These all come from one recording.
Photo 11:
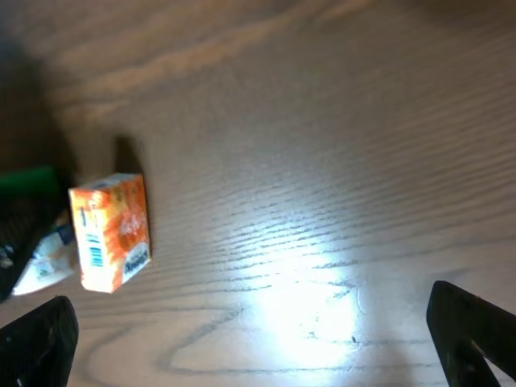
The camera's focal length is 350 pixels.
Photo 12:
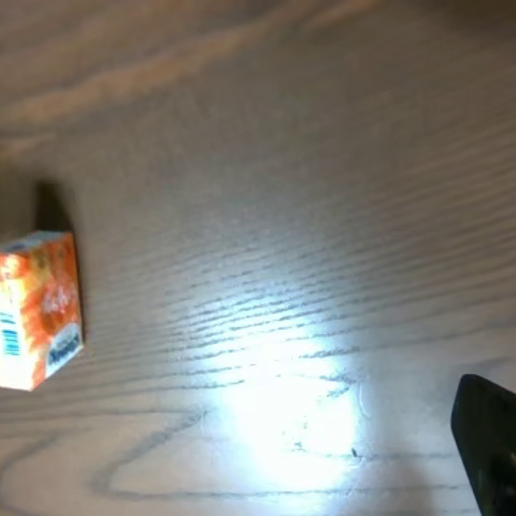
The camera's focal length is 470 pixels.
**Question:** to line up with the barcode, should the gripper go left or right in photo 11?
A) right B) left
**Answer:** B

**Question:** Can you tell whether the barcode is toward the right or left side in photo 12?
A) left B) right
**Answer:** A

